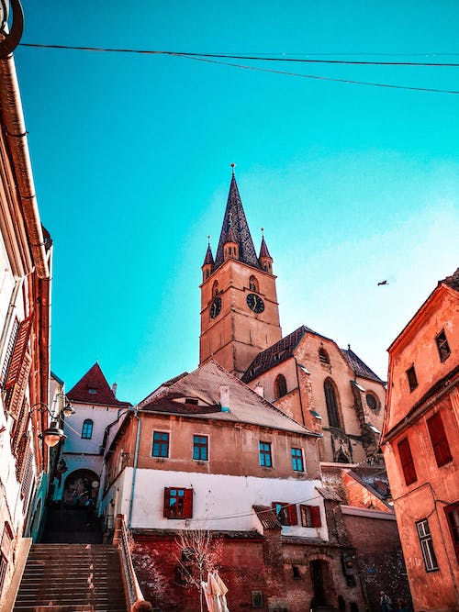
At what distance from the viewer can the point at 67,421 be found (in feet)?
110

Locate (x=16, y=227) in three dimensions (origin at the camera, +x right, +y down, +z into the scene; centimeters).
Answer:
(-319, -118, 651)

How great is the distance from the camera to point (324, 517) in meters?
22.5

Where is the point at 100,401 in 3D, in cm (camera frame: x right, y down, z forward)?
(-1043, 772, 3522)

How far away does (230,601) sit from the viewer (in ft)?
58.3

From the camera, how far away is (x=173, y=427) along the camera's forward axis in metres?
21.5

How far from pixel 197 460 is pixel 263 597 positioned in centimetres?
631

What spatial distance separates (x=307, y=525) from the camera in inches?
874

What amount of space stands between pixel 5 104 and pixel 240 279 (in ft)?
168

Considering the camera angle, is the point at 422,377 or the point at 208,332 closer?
the point at 422,377

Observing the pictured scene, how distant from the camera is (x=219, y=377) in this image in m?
27.2

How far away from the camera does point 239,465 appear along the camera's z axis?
21828mm

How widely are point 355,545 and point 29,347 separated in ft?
66.5

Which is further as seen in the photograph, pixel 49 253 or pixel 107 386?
pixel 107 386

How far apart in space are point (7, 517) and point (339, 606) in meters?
16.6

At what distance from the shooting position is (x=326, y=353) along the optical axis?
136ft

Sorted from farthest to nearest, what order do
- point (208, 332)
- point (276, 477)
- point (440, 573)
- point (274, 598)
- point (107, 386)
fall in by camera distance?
point (208, 332)
point (107, 386)
point (276, 477)
point (274, 598)
point (440, 573)

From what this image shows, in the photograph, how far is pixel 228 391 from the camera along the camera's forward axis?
2498 centimetres

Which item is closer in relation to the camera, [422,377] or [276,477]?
[422,377]

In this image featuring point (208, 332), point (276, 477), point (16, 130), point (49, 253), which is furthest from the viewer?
point (208, 332)

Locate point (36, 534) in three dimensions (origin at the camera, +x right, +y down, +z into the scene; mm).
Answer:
(-9469, 11201, 21344)

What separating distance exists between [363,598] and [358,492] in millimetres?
7195

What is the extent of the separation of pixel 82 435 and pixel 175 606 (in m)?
18.7
